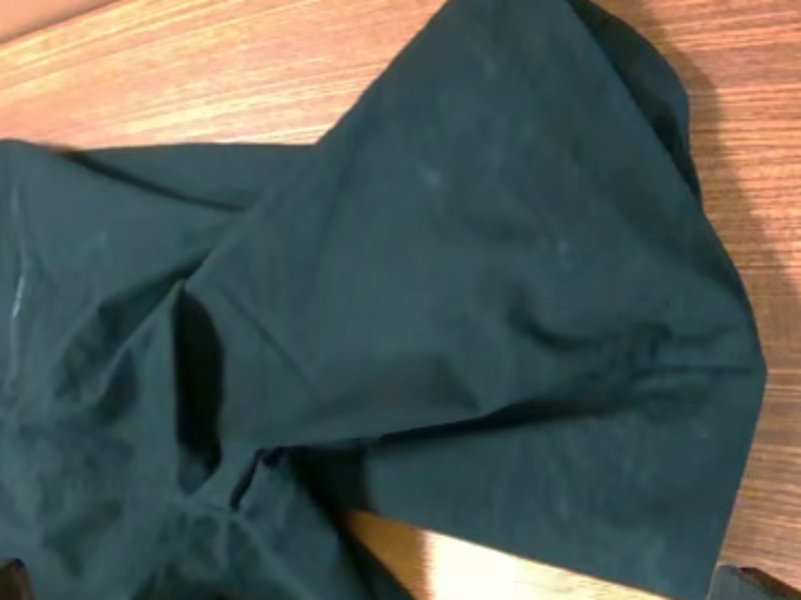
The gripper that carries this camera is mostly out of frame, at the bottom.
how far r the fingers from the black garment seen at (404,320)
Options: 10 cm | 20 cm | 14 cm
Answer:
20 cm
